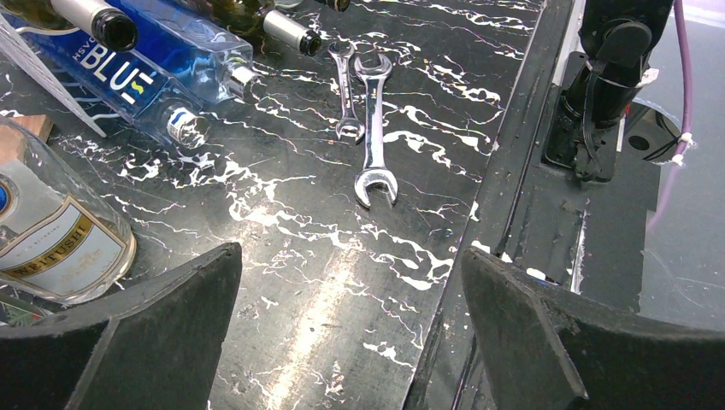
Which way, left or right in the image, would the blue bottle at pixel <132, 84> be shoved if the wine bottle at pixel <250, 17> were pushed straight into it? left
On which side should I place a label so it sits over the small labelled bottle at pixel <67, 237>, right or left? left
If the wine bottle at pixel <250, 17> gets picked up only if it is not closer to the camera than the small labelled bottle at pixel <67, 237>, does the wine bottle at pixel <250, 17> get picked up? yes
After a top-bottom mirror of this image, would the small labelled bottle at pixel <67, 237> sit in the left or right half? left
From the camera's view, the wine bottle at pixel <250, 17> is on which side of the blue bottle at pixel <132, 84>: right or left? right
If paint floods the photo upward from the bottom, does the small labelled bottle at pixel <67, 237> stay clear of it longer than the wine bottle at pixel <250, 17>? no
